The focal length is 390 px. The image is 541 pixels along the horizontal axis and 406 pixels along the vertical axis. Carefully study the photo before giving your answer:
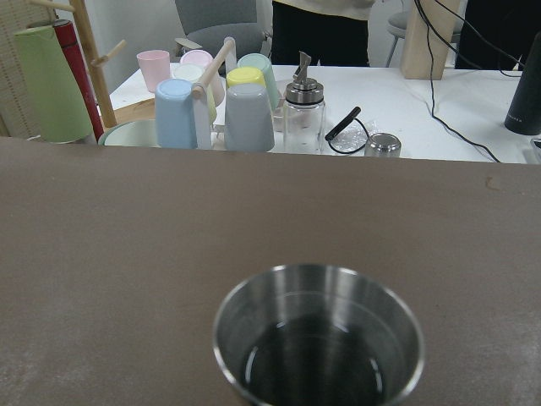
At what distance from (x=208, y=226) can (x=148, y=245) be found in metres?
0.060

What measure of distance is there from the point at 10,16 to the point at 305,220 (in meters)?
1.407

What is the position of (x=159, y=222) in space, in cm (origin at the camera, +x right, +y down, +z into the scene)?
(-11.3, 1.8, 39.7)

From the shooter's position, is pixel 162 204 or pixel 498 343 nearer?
pixel 498 343

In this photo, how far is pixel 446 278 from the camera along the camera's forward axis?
33.5 cm

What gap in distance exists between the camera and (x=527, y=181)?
45.1 centimetres

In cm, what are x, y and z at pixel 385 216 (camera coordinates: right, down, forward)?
(11.8, 1.1, 40.3)

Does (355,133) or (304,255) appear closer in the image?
(304,255)

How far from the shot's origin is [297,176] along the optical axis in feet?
1.521

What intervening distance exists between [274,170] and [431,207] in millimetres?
181

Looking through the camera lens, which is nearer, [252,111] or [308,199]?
[308,199]

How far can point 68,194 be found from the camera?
0.437m

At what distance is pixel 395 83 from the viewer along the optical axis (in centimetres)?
99.6

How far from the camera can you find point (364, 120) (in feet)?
2.707

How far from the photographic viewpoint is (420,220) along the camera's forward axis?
0.397 metres

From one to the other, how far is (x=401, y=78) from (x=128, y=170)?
2.656ft

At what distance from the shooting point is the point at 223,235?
0.381 meters

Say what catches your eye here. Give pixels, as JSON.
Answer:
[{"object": "small metal cup", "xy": [317, 337]}]
